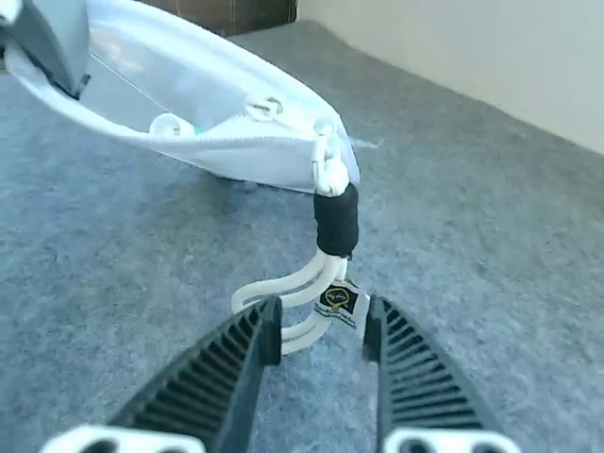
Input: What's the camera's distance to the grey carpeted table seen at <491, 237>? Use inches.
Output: 12.0in.
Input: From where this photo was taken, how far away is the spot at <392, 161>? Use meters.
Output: 0.377m.
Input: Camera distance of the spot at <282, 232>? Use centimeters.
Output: 29.7cm.
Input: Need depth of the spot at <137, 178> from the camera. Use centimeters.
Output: 33.6cm.
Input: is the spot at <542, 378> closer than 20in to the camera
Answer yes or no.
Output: Yes.
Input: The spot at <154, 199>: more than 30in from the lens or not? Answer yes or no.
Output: No.
